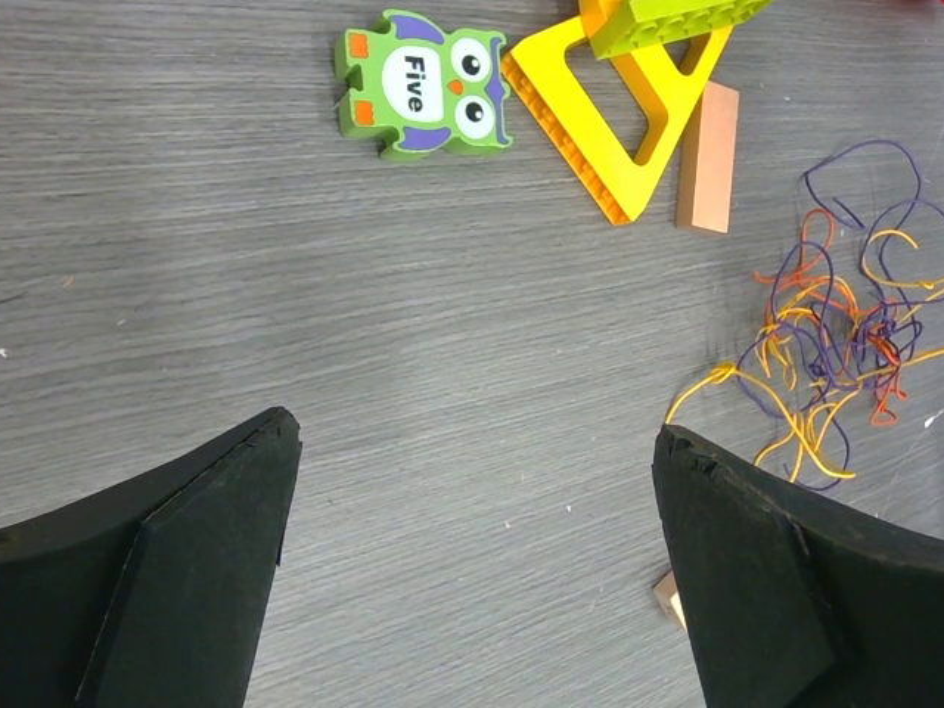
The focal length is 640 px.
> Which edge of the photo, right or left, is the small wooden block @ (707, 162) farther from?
left
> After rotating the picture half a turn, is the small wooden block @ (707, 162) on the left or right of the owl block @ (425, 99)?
left
